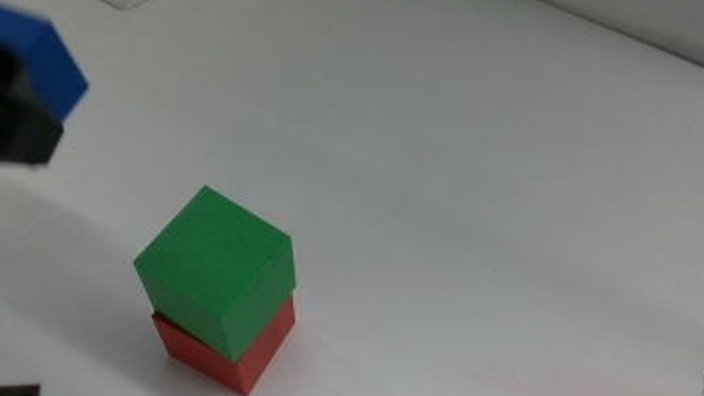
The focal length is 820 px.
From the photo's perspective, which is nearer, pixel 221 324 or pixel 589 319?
pixel 221 324

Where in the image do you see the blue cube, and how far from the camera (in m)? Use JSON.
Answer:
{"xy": [44, 58], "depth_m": 0.350}

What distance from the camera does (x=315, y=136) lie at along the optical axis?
1.744 feet

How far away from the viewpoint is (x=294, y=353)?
17.81 inches

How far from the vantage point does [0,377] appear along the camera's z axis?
1.445 feet

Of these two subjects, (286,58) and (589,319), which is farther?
(286,58)

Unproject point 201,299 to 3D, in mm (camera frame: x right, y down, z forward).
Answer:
(-65, 44, 355)

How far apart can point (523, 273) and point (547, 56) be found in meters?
0.174

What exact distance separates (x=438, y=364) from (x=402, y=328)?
0.029 metres

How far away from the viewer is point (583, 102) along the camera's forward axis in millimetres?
554

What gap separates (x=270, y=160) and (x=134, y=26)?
14.9 cm

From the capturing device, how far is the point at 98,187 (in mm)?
505

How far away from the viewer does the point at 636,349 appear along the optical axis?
0.459m

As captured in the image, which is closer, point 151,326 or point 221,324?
point 221,324

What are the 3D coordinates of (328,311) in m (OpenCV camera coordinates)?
(-0.013, 0.065, 0.466)

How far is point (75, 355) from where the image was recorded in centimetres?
44.8

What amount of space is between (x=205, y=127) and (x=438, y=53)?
0.171 m

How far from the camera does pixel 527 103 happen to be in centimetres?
55.2
